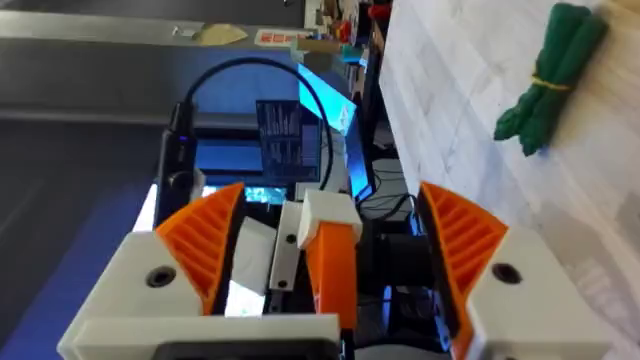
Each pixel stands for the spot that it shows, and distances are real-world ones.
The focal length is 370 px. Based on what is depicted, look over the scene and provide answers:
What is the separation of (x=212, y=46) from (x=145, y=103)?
0.816 metres

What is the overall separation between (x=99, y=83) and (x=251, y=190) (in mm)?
1571

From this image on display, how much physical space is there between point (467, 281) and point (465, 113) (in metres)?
0.315

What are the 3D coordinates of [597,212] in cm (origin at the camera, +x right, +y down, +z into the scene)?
(15.8, 2.2, 21.0)

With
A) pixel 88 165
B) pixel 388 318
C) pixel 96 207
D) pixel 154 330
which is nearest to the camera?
pixel 154 330

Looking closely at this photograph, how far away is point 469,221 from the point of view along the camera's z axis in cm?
13.8

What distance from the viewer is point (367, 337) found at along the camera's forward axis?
1.388 m

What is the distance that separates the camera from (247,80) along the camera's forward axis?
9.854 ft

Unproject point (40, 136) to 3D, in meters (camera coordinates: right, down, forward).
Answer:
(-2.507, -0.337, 3.219)

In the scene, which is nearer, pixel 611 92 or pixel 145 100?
pixel 611 92

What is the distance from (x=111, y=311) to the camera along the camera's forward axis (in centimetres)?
9.9

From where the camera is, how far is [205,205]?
0.149 m

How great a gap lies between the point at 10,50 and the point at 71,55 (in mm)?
479

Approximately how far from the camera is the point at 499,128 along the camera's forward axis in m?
0.266

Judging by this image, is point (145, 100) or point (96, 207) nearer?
point (96, 207)

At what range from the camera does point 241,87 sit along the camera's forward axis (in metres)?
3.047

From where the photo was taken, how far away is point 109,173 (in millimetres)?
2993

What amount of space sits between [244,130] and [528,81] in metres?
3.150

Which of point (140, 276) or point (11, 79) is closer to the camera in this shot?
point (140, 276)

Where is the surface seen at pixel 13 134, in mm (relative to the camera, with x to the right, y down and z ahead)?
(-2732, -353, 3203)

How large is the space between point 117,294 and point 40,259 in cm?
301.6

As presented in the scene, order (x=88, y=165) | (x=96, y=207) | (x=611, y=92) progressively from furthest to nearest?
(x=88, y=165), (x=96, y=207), (x=611, y=92)

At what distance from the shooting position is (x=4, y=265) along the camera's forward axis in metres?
2.389
